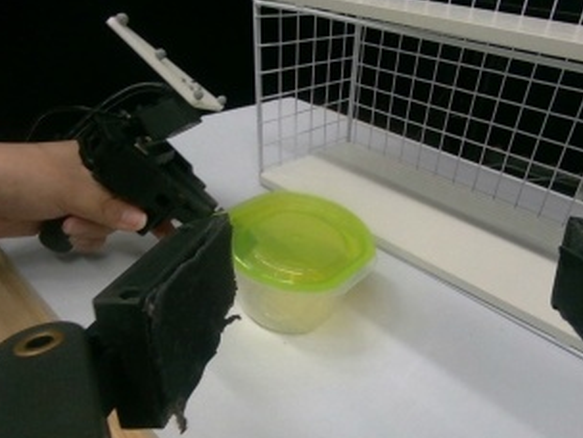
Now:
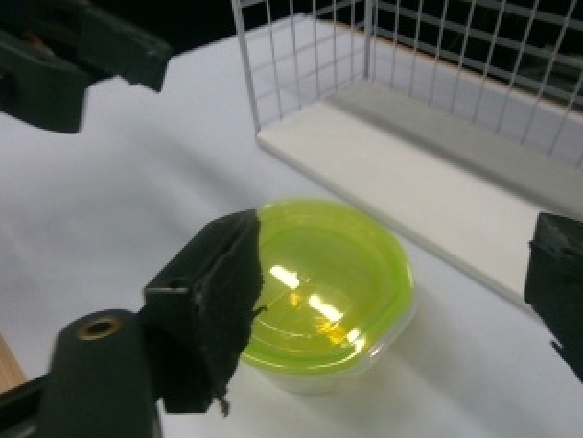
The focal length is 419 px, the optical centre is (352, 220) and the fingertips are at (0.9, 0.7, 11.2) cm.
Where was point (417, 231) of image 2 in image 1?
[389, 241]
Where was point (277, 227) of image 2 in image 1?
[269, 209]
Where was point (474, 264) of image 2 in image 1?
[440, 265]
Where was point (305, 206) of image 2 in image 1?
[297, 197]
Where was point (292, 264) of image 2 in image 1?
[280, 234]
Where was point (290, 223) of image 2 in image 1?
[282, 207]
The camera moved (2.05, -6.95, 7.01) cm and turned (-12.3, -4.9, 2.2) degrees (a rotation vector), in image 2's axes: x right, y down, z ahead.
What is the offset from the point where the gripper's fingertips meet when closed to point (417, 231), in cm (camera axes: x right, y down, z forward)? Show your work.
Same point in image 1: (389, 241)
Lens distortion: small
Corrected for the turn = (389, 241) rotated by (12.3, 4.9, -2.2) degrees = (425, 148)
Parallax in y = 148 - 231 = -83 px
Pixels from centre = 148 - 220 = -72 px
Depth = (focal length * move down - pixels from centre * move ahead) / parallax = (419 * (-6.95) - (-72) * 7.01) / (-83) = (-2912.05 - (-504.72)) / (-83) = -2407.33 / (-83) = 29.0 cm
Right of the camera = (x - centre x) * depth / focal length = (417 - 352) * 29.0 / 419 = 4.5 cm
Down from the camera = (y - centre y) * depth / focal length = (231 - 220) * 29.0 / 419 = 0.8 cm
Offset = (right, down, depth) - fingertips = (4.5, 0.8, 29.0) - (0.9, 0.7, 11.2) = (3.6, 0.1, 17.8) cm
Would the fingertips close on that exact spot? no
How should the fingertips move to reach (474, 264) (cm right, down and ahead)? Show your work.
Same point in image 1: (440, 265)
Lens distortion: small
Corrected for the turn = (440, 265) rotated by (12.3, 4.9, -2.2) degrees = (478, 170)
Parallax in y = 170 - 264 = -94 px
Pixels from centre = 170 - 220 = -50 px
Depth = (focal length * move down - pixels from centre * move ahead) / parallax = (419 * (-6.95) - (-50) * 7.01) / (-94) = (-2912.05 - (-350.5)) / (-94) = -2561.55 / (-94) = 27.3 cm
Right of the camera = (x - centre x) * depth / focal length = (474 - 352) * 27.3 / 419 = 7.9 cm
Down from the camera = (y - centre y) * depth / focal length = (264 - 220) * 27.3 / 419 = 2.9 cm
Offset = (right, down, depth) - fingertips = (7.9, 2.9, 27.3) - (0.9, 0.7, 11.2) = (7.0, 2.2, 16.1) cm
Would the fingertips close on that exact spot? no
